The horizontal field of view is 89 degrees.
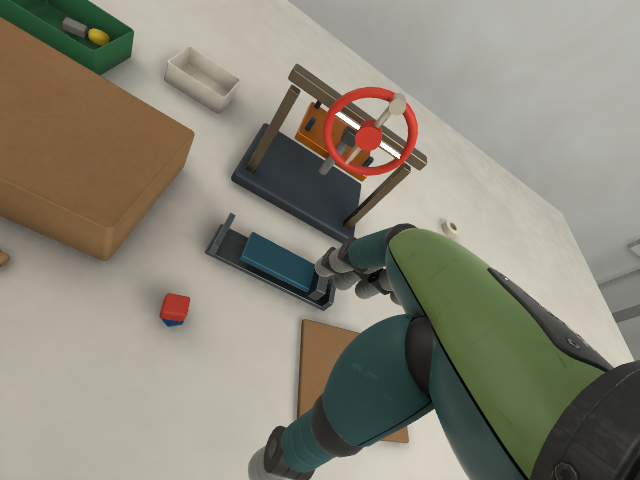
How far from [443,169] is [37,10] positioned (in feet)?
3.03

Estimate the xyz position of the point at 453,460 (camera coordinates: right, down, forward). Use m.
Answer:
(0.181, 0.299, 0.442)

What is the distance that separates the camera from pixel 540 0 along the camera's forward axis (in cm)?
110.8

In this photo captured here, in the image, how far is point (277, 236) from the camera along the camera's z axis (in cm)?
48.8

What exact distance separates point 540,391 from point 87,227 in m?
0.35

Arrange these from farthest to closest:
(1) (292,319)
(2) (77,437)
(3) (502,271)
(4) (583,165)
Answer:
(4) (583,165) > (3) (502,271) > (1) (292,319) > (2) (77,437)

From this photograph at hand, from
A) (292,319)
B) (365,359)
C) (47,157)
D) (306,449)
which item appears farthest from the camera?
(292,319)

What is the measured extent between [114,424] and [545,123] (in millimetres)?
1718

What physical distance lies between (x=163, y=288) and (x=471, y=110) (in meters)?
1.47

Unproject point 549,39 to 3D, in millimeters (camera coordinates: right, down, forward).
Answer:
(830, -726, 1180)

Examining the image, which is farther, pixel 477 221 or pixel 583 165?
pixel 583 165

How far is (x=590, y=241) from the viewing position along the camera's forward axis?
1.79m

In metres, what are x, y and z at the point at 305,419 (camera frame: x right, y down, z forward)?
(-0.005, 0.067, 0.123)

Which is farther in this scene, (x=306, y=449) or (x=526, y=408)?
(x=306, y=449)

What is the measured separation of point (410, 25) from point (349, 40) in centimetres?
23.4

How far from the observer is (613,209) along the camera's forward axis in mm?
1624

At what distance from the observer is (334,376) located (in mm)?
108

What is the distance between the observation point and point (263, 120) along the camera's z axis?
2.043 feet

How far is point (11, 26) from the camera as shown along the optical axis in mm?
353

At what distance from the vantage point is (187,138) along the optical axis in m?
0.40

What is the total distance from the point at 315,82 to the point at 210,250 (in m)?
0.24

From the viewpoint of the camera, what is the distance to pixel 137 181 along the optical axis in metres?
0.33

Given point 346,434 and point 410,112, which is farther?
point 410,112
